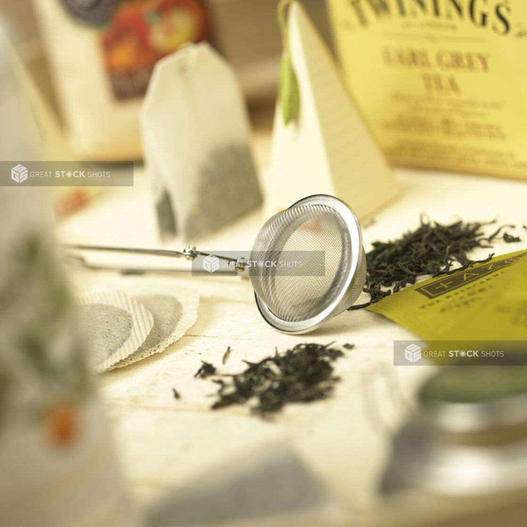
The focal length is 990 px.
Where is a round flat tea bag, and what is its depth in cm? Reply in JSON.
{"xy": [165, 319], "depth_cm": 33.8}
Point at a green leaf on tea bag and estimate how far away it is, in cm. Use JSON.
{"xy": [289, 90], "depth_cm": 38.3}
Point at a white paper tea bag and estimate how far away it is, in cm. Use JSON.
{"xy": [197, 144], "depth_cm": 41.3}
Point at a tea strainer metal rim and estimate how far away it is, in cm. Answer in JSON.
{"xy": [350, 269], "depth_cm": 30.7}
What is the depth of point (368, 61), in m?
0.432
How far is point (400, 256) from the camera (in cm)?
35.1
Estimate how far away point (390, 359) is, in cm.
29.6
